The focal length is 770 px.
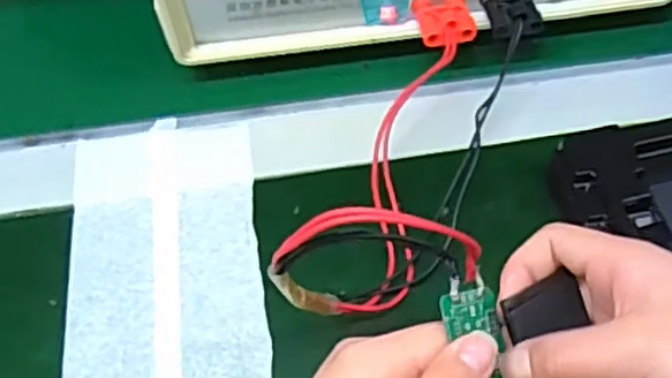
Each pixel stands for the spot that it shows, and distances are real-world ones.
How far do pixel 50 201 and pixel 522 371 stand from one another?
26.0cm

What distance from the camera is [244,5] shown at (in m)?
0.416

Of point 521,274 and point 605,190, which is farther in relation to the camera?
point 605,190

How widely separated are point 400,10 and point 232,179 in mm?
130

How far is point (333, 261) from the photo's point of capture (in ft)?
1.194

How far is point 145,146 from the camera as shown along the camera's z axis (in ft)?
1.374

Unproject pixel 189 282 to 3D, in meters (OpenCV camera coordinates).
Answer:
(-0.068, 0.045, 0.366)

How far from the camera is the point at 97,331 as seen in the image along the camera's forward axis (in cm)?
35.3

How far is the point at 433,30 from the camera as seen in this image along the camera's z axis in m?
0.411

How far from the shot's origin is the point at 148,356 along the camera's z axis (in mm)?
343

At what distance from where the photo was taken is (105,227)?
0.388 metres

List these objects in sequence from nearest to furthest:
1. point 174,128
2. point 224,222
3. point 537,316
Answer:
point 537,316
point 224,222
point 174,128

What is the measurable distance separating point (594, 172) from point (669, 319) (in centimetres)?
13.3

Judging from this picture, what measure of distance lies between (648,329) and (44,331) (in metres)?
0.260

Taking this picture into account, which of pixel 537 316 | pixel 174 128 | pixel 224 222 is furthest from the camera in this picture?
pixel 174 128

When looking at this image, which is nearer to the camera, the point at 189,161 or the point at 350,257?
the point at 350,257

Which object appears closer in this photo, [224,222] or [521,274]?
[521,274]

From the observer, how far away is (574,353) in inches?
9.59

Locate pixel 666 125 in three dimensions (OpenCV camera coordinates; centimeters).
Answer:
(16.4, -3.2, 37.1)

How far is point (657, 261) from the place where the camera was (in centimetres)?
25.3

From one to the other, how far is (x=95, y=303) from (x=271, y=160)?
0.366 ft

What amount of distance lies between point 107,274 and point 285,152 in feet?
0.352

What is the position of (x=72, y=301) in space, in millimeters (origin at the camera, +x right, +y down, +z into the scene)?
(-121, 53, 364)
